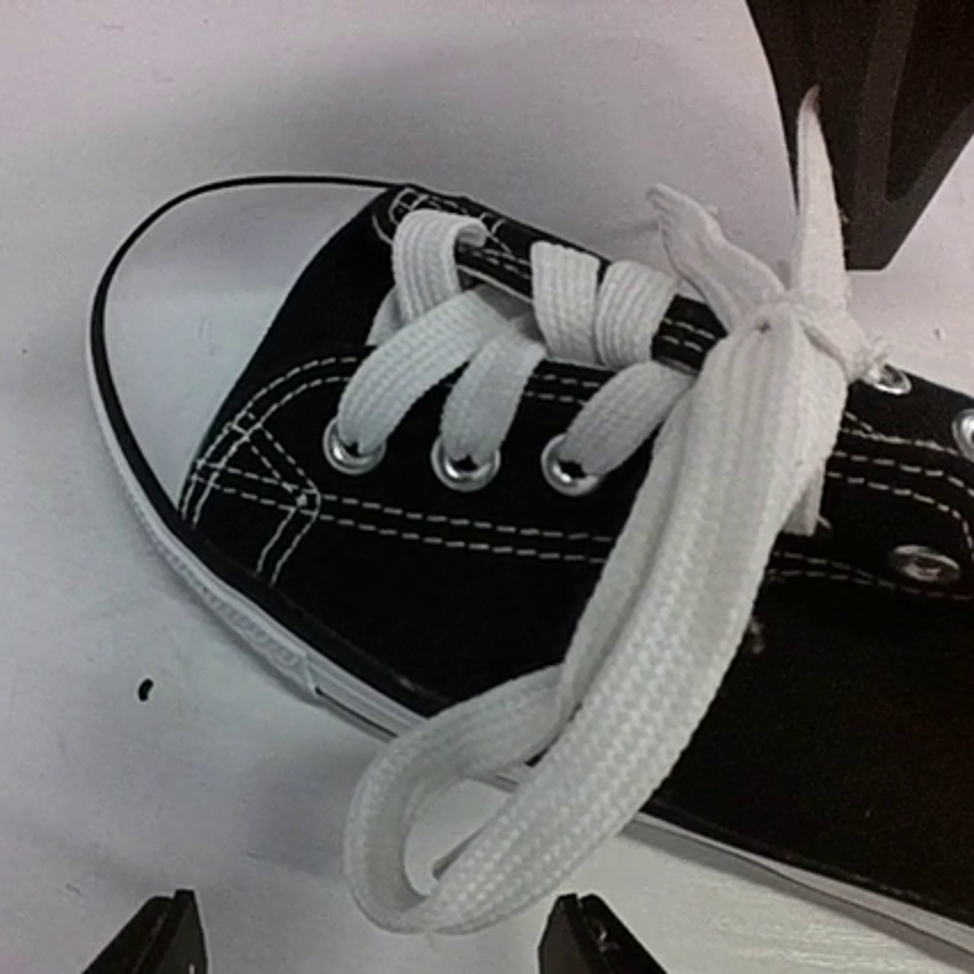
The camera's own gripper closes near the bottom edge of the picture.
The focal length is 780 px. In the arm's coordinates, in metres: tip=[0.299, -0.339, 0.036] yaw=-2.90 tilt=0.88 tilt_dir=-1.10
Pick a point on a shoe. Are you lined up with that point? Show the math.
Shoe: at (451, 456)
Spot straight below the gripper: (436, 909)
Gap right in the image ≈ 0.012 m
Gap up in the image ≈ 0.065 m
Image right, in the arm's axes = (cos(yaw), sin(yaw)) = (cos(-2.90), sin(-2.90)) = (-0.971, -0.239)
Image up, in the arm's axes = (-sin(yaw), cos(yaw)) = (0.239, -0.971)
Move = gap right * image right + gap up * image up = 0.012 * (-0.971, -0.239) + 0.065 * (0.239, -0.971) = (0.004, -0.066) m
Target = tip + move = (0.299, -0.339) + (0.004, -0.066) = (0.303, -0.405) m
Length of the move = sqrt(0.004^2 + (-0.066)^2) = 0.066 m
Lined up (within 0.02 m)? 0.066 >= 0.02, so no
